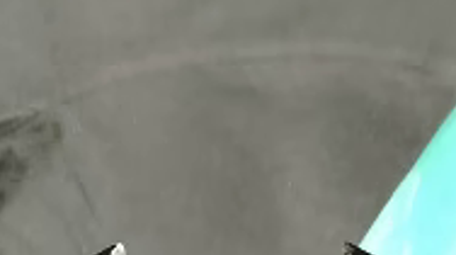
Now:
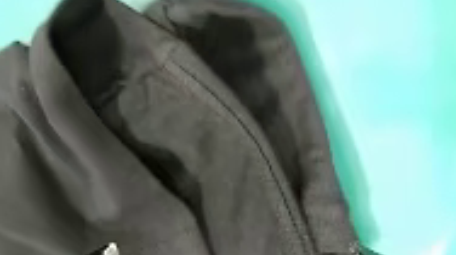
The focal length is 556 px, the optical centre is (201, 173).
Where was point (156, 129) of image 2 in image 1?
out of view
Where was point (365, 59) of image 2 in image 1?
out of view
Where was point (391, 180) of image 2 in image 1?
out of view
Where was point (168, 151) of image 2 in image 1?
out of view
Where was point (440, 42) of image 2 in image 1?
out of view
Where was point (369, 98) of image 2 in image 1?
out of view
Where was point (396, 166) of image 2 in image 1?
out of view
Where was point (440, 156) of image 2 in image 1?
out of view
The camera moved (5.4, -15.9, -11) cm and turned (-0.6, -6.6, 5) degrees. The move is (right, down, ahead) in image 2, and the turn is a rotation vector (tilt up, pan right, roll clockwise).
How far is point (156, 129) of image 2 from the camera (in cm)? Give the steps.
Match in image 1: out of view, so can't triangulate
Estimated depth: about 29.0 cm
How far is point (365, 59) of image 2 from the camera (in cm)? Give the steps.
Match in image 1: out of view, so can't triangulate
Estimated depth: about 25.3 cm
